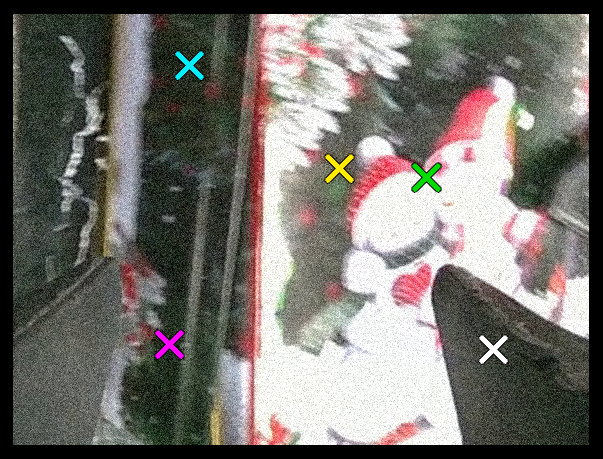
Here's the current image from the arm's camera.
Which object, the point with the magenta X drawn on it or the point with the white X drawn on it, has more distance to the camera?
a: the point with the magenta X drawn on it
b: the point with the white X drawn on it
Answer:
a
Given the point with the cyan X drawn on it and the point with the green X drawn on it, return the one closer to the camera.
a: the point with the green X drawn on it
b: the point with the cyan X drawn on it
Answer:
b
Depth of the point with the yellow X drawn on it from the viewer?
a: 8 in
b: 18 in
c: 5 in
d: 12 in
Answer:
a
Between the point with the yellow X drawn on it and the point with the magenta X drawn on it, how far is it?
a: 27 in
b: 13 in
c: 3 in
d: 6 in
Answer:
c
